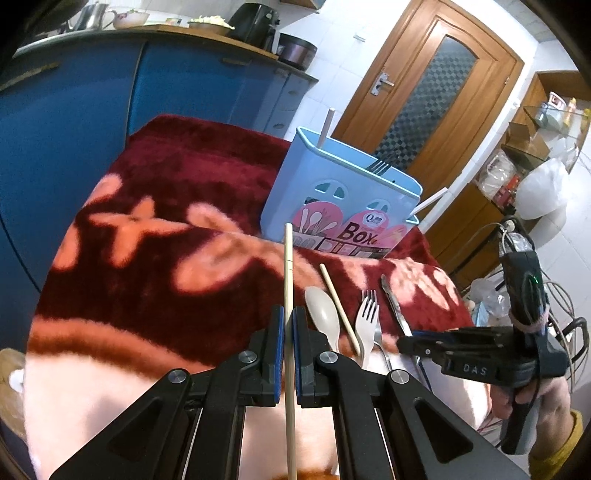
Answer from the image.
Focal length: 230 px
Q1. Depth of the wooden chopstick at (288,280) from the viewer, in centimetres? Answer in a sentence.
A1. Measured from the camera, the wooden chopstick at (288,280) is 12.9 cm away.

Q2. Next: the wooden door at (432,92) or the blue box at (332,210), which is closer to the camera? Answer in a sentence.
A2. Measured from the camera, the closer of the wooden door at (432,92) and the blue box at (332,210) is the blue box.

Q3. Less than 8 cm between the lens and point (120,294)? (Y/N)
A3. N

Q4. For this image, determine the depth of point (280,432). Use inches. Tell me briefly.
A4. Looking through the camera, point (280,432) is about 4.5 in away.

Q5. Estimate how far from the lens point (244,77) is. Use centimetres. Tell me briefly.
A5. In camera coordinates, point (244,77) has a depth of 65.7 cm.

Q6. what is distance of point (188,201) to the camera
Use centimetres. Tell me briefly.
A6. Point (188,201) appears at a camera distance of 23.6 cm.

